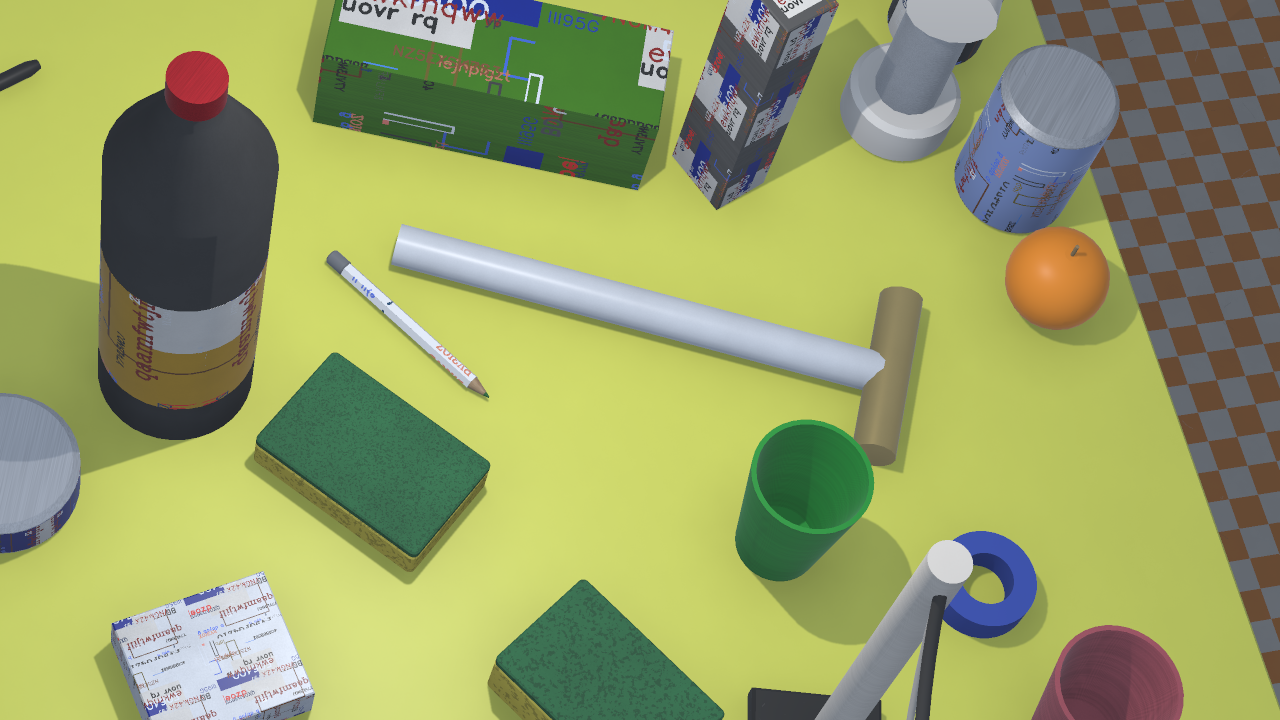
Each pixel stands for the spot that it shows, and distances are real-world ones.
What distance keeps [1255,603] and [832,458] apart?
1.094m

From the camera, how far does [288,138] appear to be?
1.692 m

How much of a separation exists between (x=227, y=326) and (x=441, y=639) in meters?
0.219

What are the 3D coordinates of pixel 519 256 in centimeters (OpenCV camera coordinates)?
(-7.1, -6.1, 165.8)

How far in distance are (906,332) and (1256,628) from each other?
99.4 centimetres

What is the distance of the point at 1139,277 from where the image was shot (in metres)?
2.702

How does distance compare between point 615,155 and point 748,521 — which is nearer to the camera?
point 748,521

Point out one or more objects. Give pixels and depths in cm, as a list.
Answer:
- can (1036,138): 166.1 cm

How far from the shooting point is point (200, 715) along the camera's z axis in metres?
1.487

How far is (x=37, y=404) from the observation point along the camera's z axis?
60.82 inches

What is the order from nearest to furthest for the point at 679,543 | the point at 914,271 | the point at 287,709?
the point at 287,709
the point at 679,543
the point at 914,271

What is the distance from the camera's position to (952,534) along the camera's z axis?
165.0cm

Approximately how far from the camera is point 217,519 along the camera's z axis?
1570 millimetres

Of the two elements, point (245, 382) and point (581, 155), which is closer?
point (245, 382)

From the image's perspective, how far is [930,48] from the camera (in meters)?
1.677

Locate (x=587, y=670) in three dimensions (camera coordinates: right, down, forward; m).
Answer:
(-0.029, 0.170, 1.526)

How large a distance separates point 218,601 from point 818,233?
17.77 inches

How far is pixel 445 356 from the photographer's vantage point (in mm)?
1633
